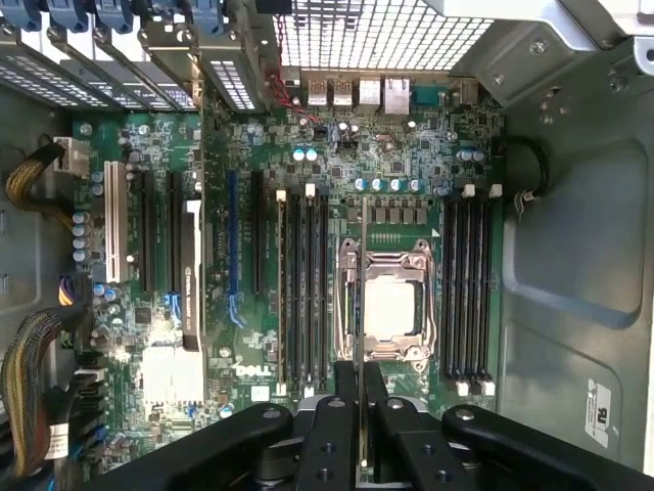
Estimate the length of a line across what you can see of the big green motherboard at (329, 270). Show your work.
Real size ~ 30.5 cm
Endpoints: (93, 289), (500, 257)
Size in the image = sqrt((500 - 93)**2 + (289 - 257)**2) = 408 px
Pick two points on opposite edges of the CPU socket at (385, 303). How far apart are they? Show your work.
Real size ~ 8.2 cm
Endpoints: (384, 359), (386, 251)
Size in the image = sqrt((386 - 384)**2 + (359 - 251)**2) = 108 px
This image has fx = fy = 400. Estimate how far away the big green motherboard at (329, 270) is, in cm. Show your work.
Distance from the camera = focal length * real size / size in the image = 400 * 30.5 / 408 = 29.9 cm
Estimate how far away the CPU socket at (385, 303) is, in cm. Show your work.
Distance from the camera = focal length * real size / size in the image = 400 * 8.2 / 108 = 30.4 cm
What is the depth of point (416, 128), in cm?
30.1
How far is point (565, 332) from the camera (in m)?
0.233
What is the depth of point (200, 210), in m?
0.232
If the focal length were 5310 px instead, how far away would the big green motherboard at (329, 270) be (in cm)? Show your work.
Distance from the camera = focal length * real size / size in the image = 5310 * 30.5 / 408 = 396.9 cm
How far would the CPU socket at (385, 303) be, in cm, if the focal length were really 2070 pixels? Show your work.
Distance from the camera = focal length * real size / size in the image = 2070 * 8.2 / 108 = 157.2 cm
